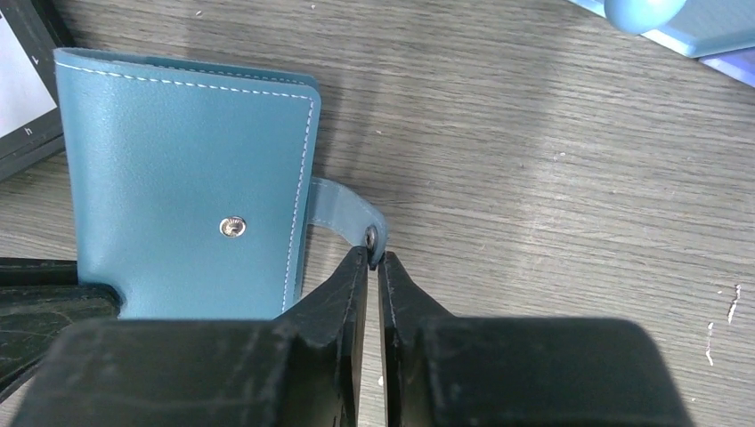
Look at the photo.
If the image is split into two equal columns numbered 0 and 1 from the left, which holds the round metal snap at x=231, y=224, column 1 or column 0?
column 0
To push the round metal snap off the farther of the photo's left and right edges, which side of it do I poke, right or left?
left
If this image is rotated 90 degrees counterclockwise, would the blue wallet end up below or above the gripper?
below
Which side edge of the frame is the blue wallet farthest from: left or right?
right
